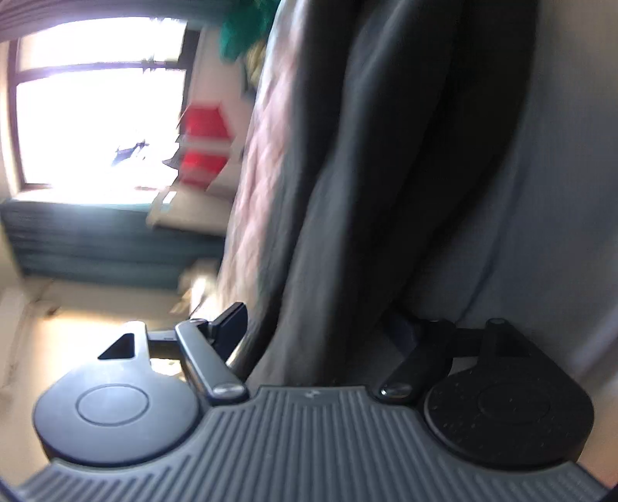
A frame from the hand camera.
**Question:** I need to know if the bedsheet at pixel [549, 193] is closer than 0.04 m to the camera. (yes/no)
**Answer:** No

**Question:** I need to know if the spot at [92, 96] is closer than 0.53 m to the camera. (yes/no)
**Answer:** No

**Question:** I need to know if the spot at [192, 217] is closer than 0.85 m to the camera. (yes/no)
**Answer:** No

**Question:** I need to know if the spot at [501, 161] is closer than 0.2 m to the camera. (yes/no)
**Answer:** Yes

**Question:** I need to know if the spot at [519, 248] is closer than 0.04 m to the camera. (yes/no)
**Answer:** No

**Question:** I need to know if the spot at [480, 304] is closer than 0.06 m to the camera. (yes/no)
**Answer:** No

